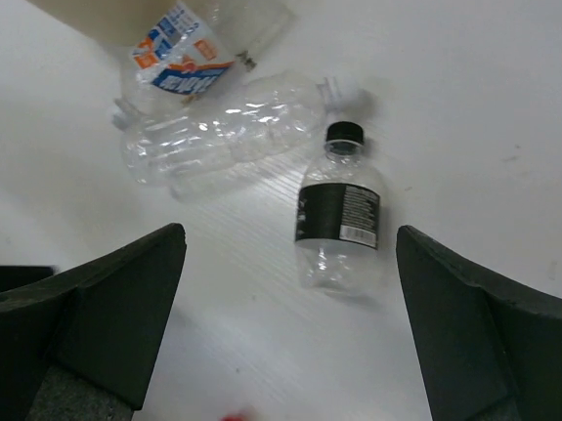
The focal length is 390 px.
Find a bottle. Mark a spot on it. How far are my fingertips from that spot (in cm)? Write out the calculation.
Where the fingertips would meet: pixel (288, 233), depth ≈ 14.9 cm
Bottle: pixel (337, 230), depth ≈ 26.9 cm
Forward = object depth - fingertip depth = 26.9 - 14.9 = 12.0 cm
Right of the fingertips ≈ 2.9 cm
Down from the fingertips ≈ 1.3 cm
Distance = √(forward² + right² + down²) = √(12.0² + 2.9² + 1.3²) = 12.4 cm
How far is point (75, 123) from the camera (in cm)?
43.6
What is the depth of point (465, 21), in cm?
32.9
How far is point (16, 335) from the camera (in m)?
0.06
